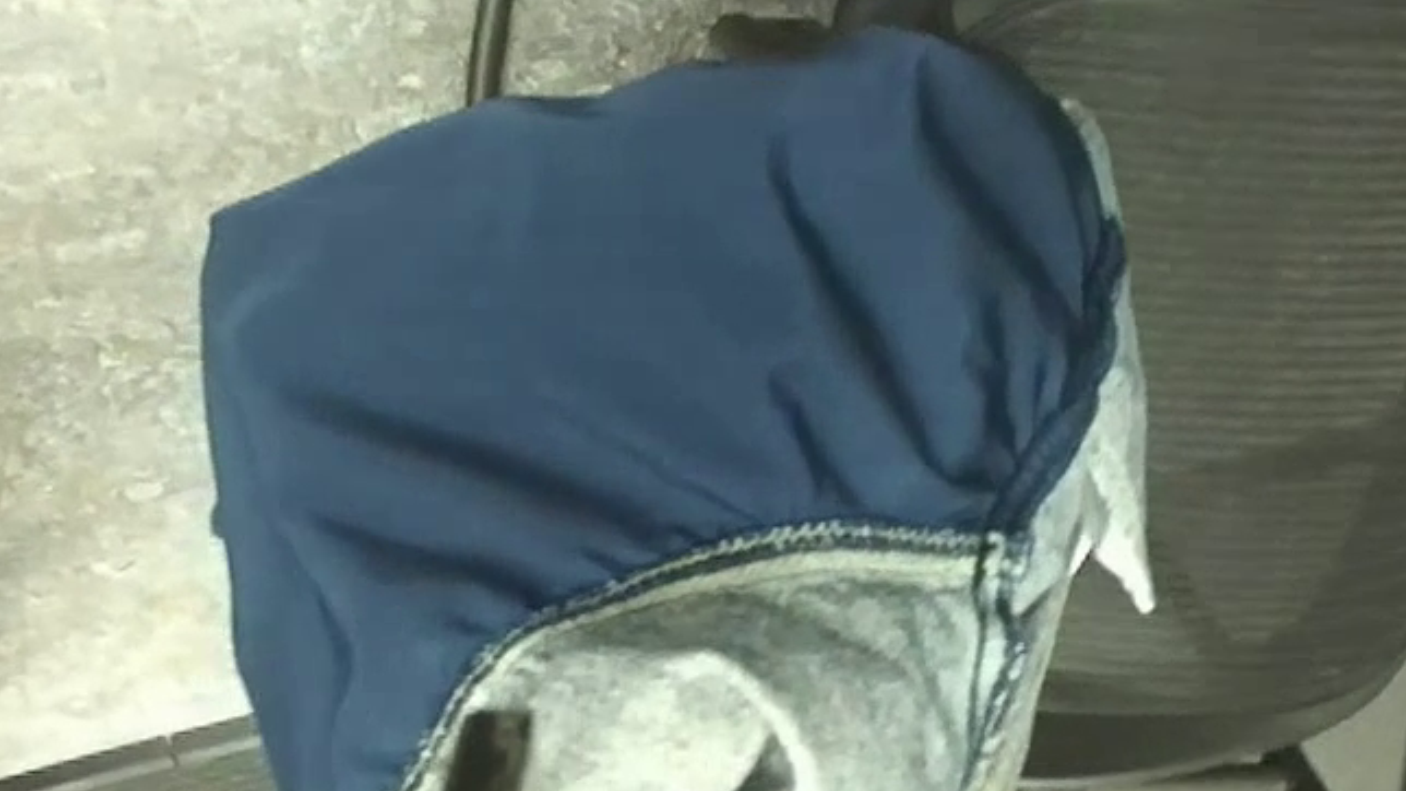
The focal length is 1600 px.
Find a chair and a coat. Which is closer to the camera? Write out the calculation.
Chair: pixel (1269, 357), depth ≈ 97.7 cm
Coat: pixel (647, 311), depth ≈ 35.2 cm
Compare the depths: 35.2 < 97.7
Answer: coat
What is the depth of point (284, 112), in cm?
127.4
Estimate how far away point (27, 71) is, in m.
1.237
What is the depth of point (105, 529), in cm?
142.4
